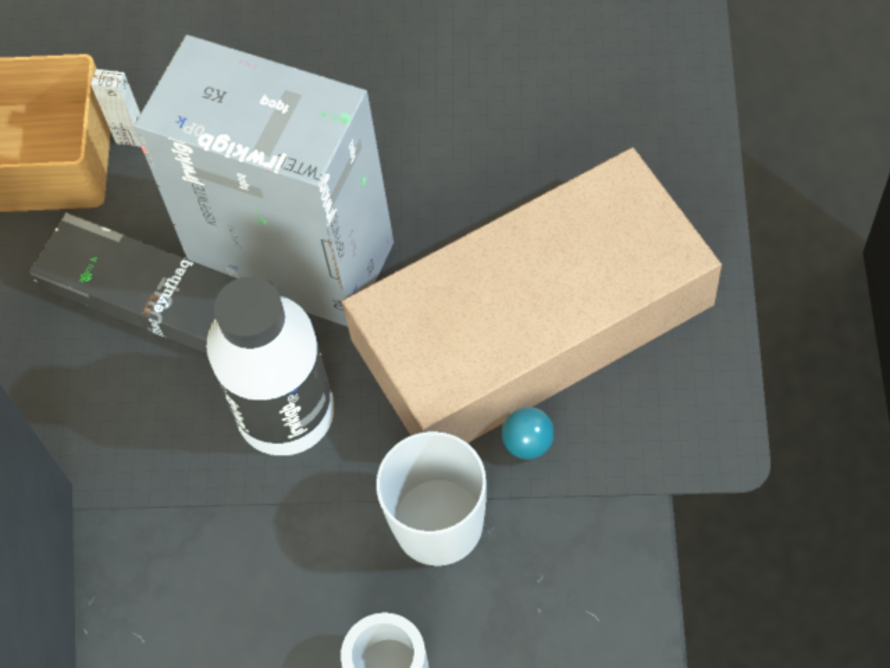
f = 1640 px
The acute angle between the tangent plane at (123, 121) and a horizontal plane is 90°.
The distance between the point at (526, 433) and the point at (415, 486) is 6.2 cm.
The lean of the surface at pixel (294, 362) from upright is 27°.
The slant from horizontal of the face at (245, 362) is 62°.
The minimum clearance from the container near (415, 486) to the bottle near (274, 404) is 5.0 cm.
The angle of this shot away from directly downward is 27°.
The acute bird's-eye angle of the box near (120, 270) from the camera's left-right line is 24°.
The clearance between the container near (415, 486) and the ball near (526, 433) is 2.5 cm.
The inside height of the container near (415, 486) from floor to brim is 5.0 cm.
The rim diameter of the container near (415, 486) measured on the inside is 4.8 cm.
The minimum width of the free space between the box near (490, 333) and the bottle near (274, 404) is 2.3 cm.
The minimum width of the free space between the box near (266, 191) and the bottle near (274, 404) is 2.9 cm.
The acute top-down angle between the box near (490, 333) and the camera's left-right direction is 30°.
